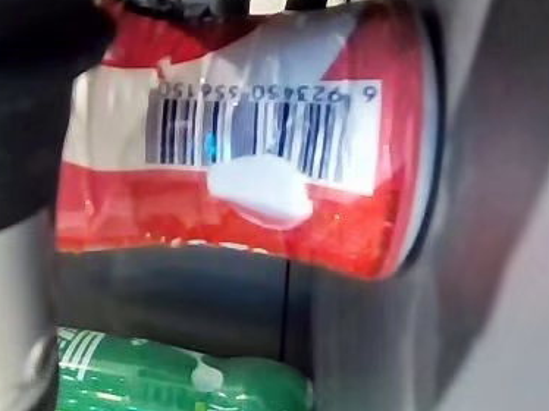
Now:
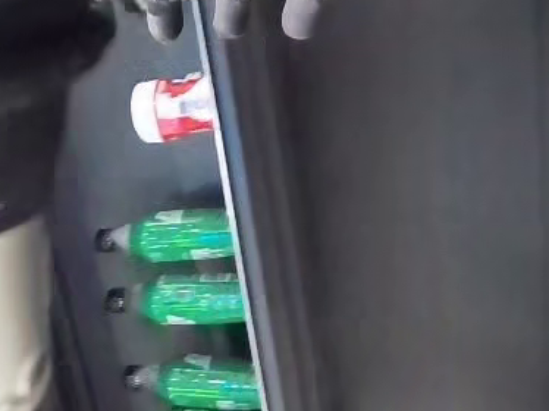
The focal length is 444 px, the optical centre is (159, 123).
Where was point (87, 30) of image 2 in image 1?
on the gripper
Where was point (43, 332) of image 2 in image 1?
on the gripper
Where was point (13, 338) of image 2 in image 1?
on the gripper
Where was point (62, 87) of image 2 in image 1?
on the gripper
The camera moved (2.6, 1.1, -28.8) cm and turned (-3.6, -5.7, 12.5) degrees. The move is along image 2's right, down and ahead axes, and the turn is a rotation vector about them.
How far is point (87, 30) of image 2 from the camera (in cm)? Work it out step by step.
Same point in image 1: it moves with the camera, so can't triangulate
Estimated depth ≈ 6.6 cm
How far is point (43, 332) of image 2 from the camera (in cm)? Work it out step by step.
Same point in image 1: it moves with the camera, so can't triangulate
Estimated depth ≈ 10.5 cm
